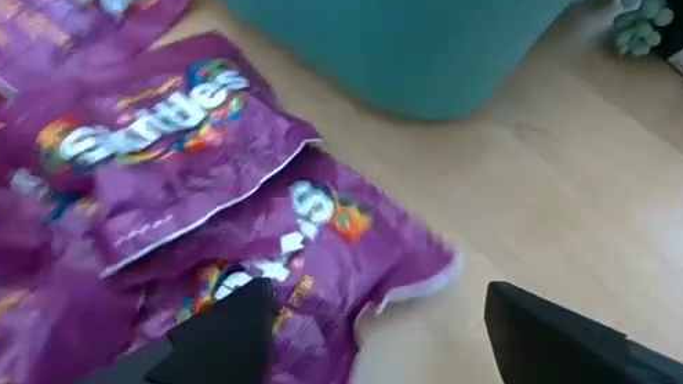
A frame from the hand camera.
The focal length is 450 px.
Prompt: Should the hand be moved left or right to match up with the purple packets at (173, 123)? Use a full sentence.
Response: Measured against the claw, the purple packets at (173, 123) lies left.

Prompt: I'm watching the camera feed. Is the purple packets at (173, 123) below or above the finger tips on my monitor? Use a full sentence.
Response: The purple packets at (173, 123) appears above the finger tips in the frame.

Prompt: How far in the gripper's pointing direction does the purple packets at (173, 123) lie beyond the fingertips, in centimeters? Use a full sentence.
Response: The along-axis distance from the fingertips to the purple packets at (173, 123) works out to 2.9 cm.

